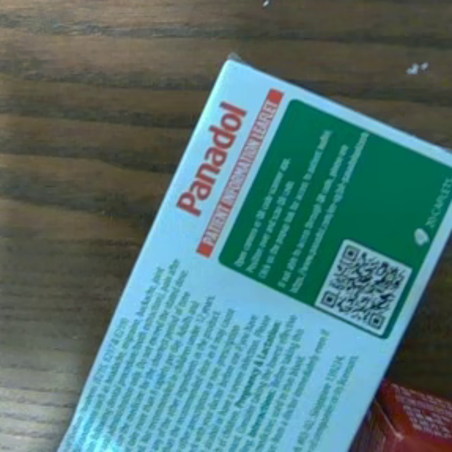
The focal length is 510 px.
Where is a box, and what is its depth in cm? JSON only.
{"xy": [314, 202], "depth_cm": 9.5}
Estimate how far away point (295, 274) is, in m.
0.10
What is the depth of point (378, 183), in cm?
9.4
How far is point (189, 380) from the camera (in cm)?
9.6
